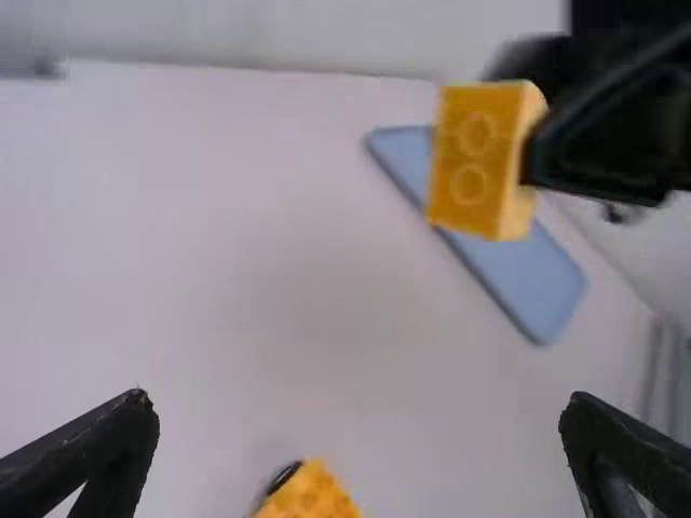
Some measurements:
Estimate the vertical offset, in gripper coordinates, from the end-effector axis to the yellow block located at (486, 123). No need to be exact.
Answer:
5 centimeters up.
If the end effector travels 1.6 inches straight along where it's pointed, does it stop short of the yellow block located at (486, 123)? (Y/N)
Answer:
Y.
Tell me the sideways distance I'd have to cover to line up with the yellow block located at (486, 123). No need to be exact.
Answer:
4 centimeters right.
